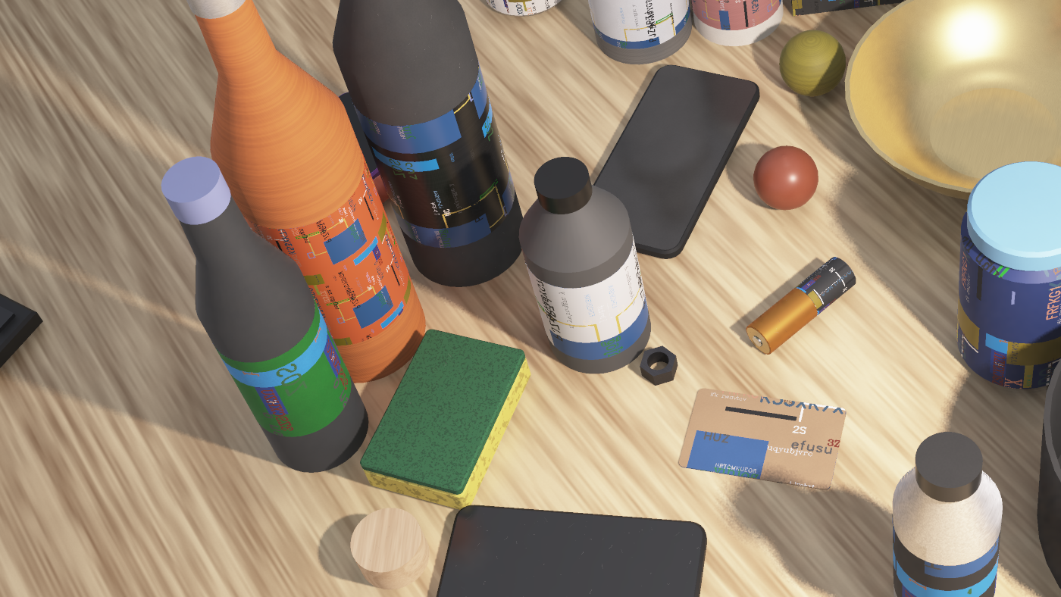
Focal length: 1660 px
The depth of the phone at (x=676, y=153) is 42 inches.
The depth of the surface at (x=933, y=386) is 37 inches.
The depth of the bottle at (x=266, y=326) is 34 inches.
The depth of the surface at (x=837, y=29) is 44 inches.
The depth of the battery at (x=801, y=305) is 38 inches.
The depth of the card at (x=763, y=439) is 37 inches.
